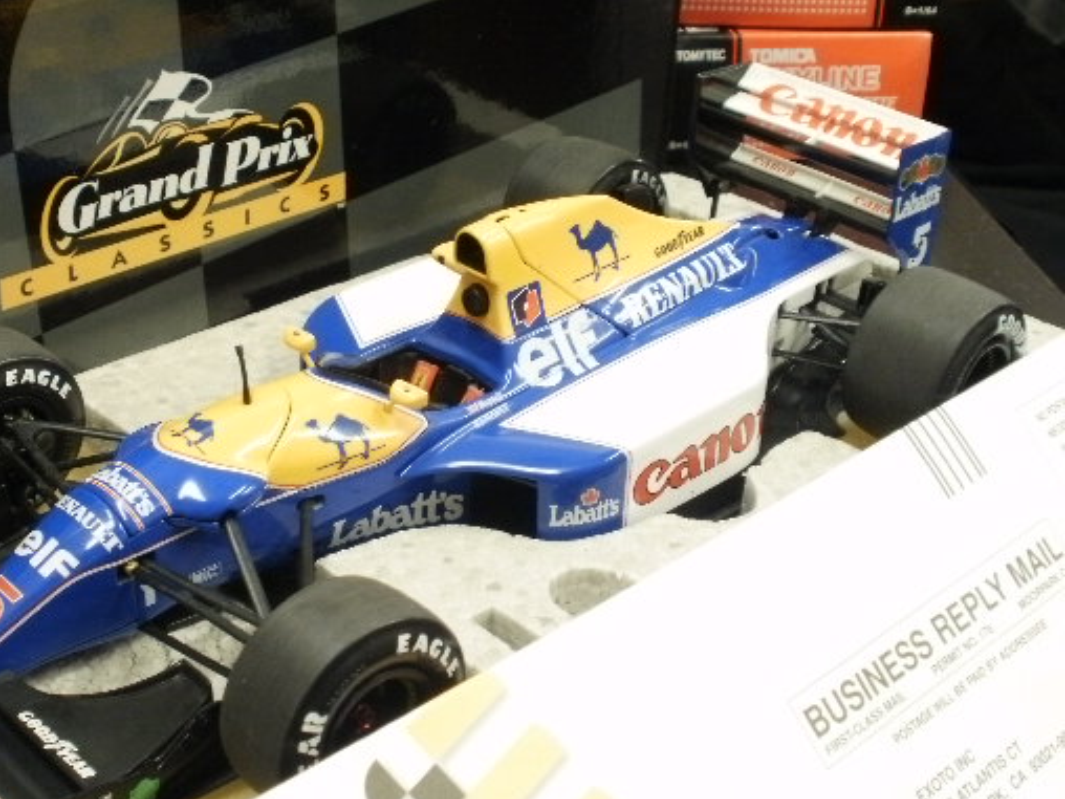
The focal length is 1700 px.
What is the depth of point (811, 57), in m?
0.55
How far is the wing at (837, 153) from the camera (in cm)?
37.8
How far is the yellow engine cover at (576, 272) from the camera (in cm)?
34.2
